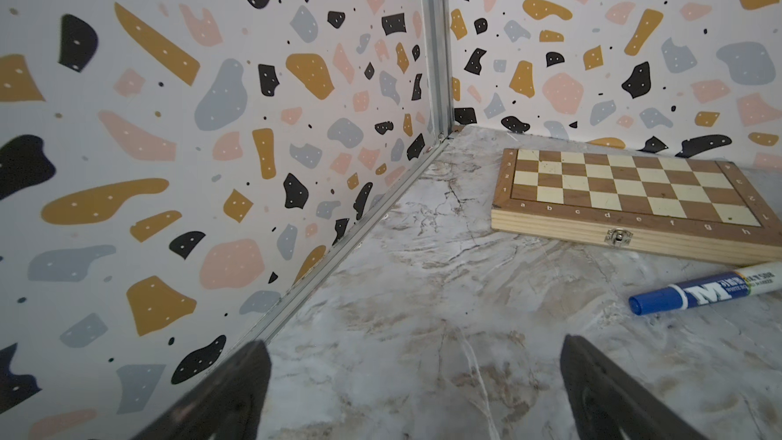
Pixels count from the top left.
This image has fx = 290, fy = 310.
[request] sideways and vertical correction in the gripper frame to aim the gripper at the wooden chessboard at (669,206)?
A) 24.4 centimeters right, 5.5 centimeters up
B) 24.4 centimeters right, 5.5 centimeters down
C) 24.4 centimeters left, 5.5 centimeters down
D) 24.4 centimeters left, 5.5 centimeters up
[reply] B)
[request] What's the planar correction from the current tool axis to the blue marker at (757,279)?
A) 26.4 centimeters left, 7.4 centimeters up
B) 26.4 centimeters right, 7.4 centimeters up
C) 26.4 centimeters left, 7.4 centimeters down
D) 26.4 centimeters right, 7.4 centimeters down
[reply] D)
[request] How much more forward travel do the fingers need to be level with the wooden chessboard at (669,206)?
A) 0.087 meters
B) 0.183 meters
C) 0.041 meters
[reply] B)
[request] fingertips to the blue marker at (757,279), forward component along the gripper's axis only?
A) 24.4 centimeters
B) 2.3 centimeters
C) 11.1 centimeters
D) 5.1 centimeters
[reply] C)
